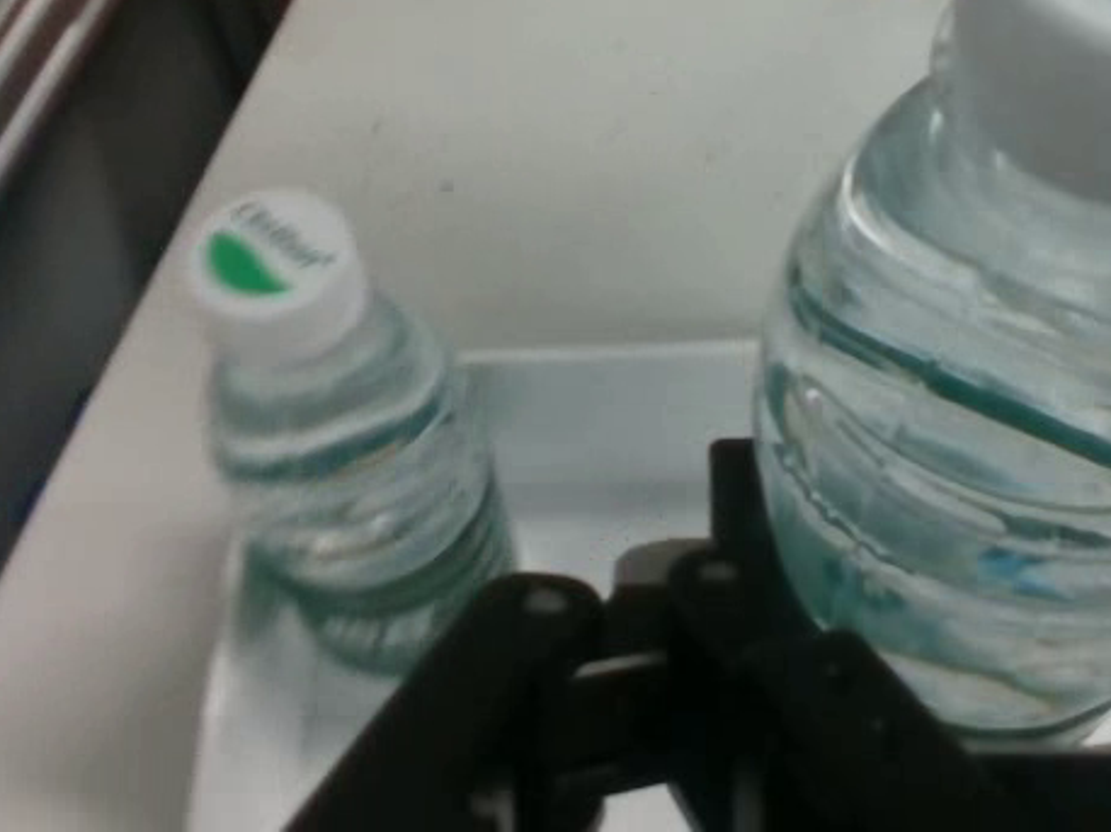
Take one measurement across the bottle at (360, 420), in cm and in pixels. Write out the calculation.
Physical size: about 5.4 cm
Edges: (220, 470), (463, 385)
Size in the image = sqrt((463 - 220)^2 + (470 - 385)^2) = 257 px
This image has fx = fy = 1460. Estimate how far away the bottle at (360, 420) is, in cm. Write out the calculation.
Depth = focal length * physical size / size in the image = 1460 * 5.4 / 257 = 30.7 cm
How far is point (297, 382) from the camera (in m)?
0.30
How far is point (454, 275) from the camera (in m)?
0.50
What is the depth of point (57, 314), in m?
0.61
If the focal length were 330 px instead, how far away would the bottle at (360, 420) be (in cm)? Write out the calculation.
Depth = focal length * physical size / size in the image = 330 * 5.4 / 257 = 6.9 cm
